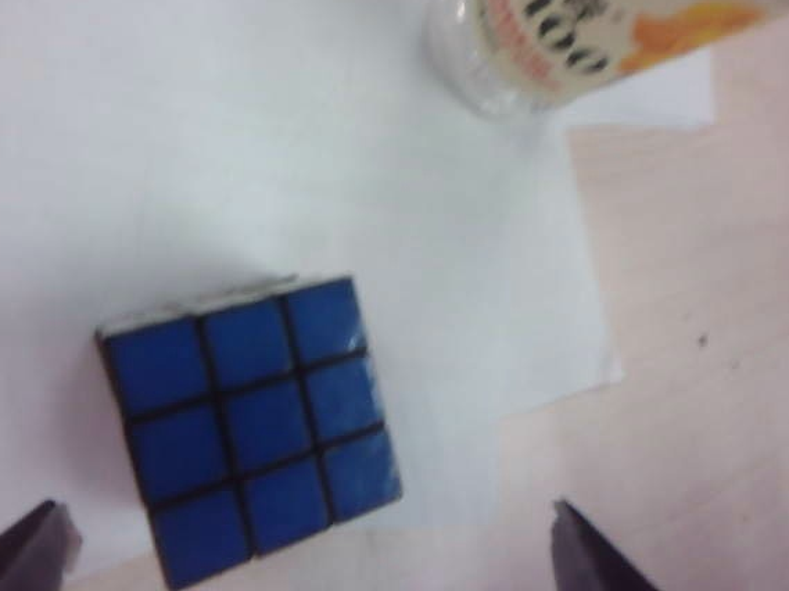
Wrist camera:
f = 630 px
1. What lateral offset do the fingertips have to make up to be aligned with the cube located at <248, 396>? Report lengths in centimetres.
1.7 centimetres left.
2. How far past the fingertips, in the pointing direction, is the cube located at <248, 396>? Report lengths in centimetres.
4.2 centimetres.
